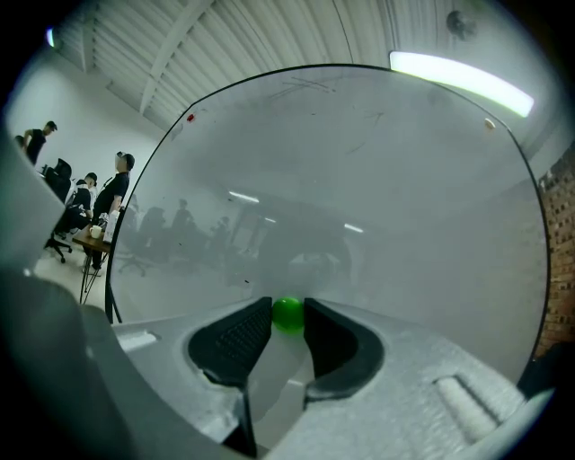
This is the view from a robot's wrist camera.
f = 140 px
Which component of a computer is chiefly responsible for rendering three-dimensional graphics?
The graphics processing unit
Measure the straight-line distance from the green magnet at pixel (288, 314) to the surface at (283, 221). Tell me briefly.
3.0 inches or so.
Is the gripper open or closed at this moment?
Closed on a green object
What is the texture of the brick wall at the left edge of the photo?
The brick wall is at the right edge of the photo, not the left.
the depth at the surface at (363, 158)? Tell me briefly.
Roughly 4.4 inches from the viewpoint.
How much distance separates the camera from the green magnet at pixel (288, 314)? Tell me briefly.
Approximately 3.8 inches.
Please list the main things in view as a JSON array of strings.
["gripper", "round green object", "whiteboard", "small red object", "small orange object", "people", "table", "chair", "ceiling light", "brick wall"]
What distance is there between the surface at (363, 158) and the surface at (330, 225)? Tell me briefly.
3.0 inches or so.
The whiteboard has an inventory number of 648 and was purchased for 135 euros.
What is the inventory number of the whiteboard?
The inventory number of the whiteboard is 648.
